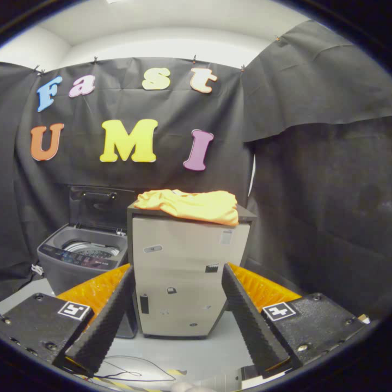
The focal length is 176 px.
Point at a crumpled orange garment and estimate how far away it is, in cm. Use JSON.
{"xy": [192, 206], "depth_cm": 52.4}
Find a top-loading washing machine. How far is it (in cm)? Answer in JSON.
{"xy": [82, 261], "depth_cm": 53.4}
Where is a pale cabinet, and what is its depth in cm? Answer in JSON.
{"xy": [186, 272], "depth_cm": 54.6}
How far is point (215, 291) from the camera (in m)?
0.583
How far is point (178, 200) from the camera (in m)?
0.550
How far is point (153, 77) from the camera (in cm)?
92.3
